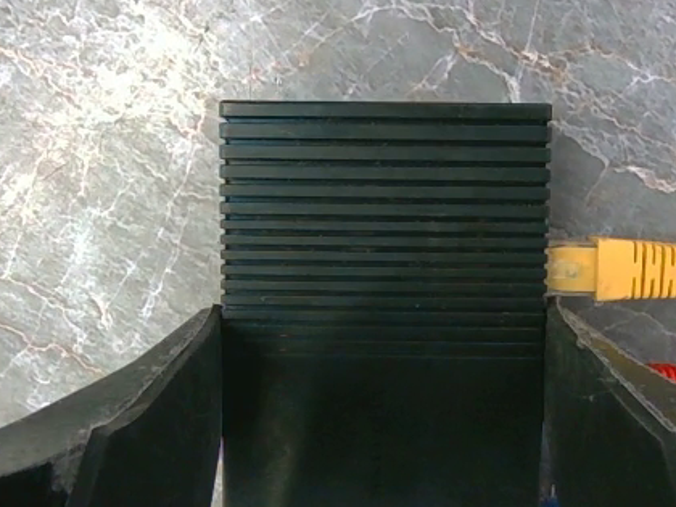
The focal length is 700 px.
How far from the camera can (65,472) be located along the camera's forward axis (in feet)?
0.234

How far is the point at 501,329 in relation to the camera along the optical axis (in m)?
0.137

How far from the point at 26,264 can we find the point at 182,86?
5.8cm

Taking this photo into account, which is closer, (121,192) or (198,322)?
(198,322)

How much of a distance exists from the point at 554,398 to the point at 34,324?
0.124m

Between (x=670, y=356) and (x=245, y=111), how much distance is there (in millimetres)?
114

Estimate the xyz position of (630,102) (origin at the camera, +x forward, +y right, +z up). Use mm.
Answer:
(156, 68, 35)

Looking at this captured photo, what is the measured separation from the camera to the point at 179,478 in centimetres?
10.8

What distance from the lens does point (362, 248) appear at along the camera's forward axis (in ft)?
0.455

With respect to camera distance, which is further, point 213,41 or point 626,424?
point 213,41

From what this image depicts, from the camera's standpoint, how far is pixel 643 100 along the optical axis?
0.156 meters

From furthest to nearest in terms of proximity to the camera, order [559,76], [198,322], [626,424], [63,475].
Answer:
[559,76], [198,322], [626,424], [63,475]

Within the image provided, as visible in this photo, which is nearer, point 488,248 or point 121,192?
point 488,248

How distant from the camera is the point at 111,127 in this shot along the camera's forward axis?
16.8cm

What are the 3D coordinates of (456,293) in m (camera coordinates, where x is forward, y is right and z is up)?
(0.138, 0.024, -0.008)

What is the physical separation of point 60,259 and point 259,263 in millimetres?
60

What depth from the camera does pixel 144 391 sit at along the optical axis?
99 mm

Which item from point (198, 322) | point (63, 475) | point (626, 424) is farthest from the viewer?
point (198, 322)

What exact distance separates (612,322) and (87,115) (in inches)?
5.28

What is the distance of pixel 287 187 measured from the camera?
13.9 cm

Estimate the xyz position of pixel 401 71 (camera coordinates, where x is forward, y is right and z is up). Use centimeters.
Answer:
(16.0, 1.5, 4.2)

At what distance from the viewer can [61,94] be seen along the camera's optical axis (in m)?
0.168
